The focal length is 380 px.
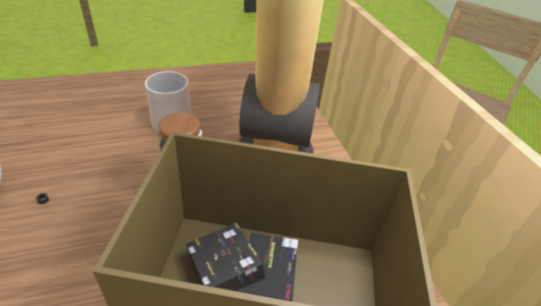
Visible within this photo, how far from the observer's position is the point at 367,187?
1.583 ft

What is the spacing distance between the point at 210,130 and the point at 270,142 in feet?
0.595

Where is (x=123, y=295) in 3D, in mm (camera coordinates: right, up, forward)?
(-136, -133, 350)

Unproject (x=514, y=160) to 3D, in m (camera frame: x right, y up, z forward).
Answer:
(0.351, -0.011, 0.544)

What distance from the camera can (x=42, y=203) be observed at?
0.585 m

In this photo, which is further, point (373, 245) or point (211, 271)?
point (373, 245)

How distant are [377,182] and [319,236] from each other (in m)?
0.139

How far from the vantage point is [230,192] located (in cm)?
52.8

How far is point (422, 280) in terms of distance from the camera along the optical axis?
355mm

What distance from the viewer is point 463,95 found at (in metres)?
0.632

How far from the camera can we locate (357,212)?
516 mm

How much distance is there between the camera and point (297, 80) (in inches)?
20.53

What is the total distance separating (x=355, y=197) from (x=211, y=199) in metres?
0.202

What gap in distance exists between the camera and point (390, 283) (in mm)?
450

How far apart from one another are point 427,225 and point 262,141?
38.5 centimetres

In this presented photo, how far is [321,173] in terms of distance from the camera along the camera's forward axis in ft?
1.568

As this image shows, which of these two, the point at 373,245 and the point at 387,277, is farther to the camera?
the point at 373,245

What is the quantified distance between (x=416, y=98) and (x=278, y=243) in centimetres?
41.0

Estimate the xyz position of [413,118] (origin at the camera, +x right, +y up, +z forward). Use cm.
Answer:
(28.3, 6.8, 74.8)

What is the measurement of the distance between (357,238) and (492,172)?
23.8 centimetres
